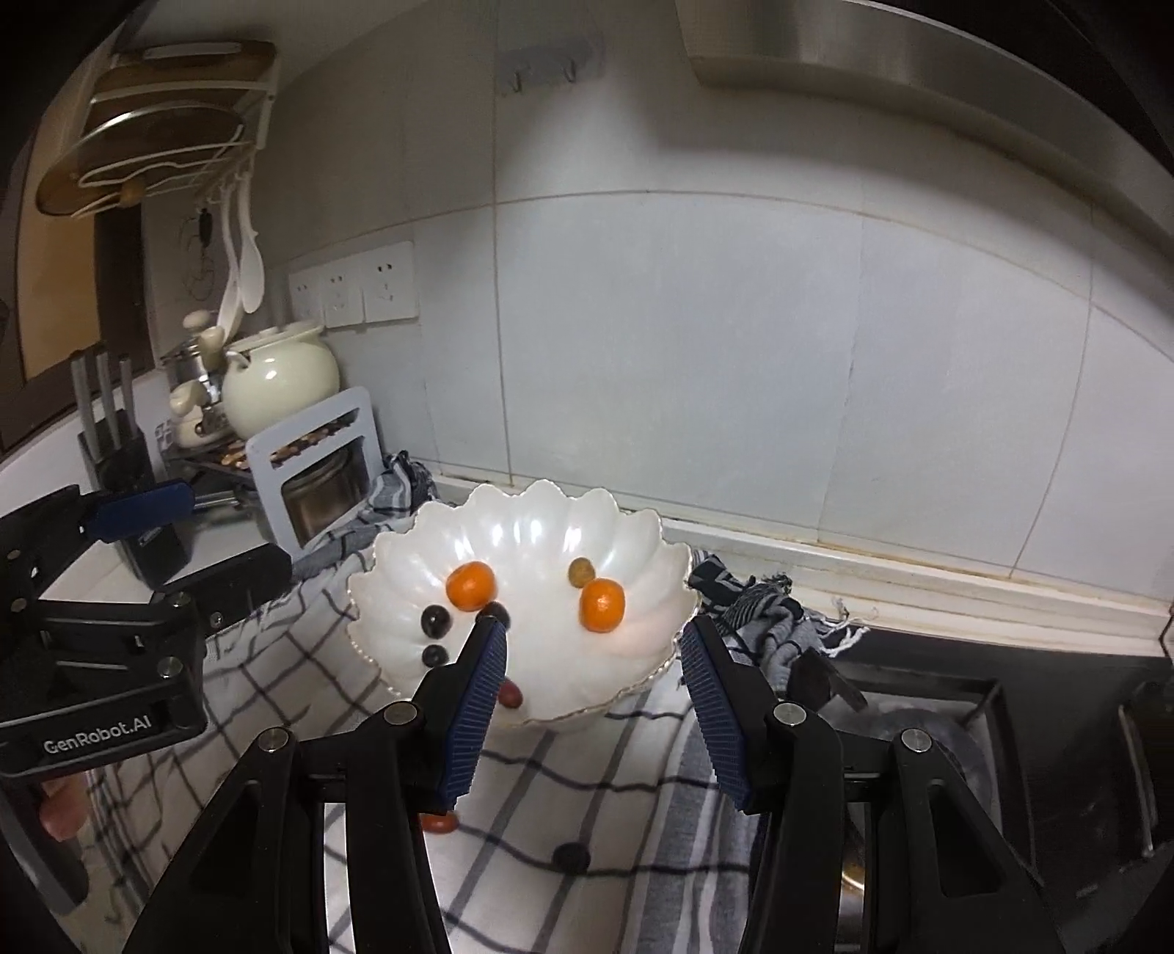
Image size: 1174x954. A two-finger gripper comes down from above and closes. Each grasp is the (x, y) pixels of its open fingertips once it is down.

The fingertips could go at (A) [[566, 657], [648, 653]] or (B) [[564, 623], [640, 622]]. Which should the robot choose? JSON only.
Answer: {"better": "B", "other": "misses"}

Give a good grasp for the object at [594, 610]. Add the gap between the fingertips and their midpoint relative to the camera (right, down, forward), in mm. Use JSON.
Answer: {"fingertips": [[568, 617], [635, 616]], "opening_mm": 57, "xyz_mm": [7, 94, 373]}

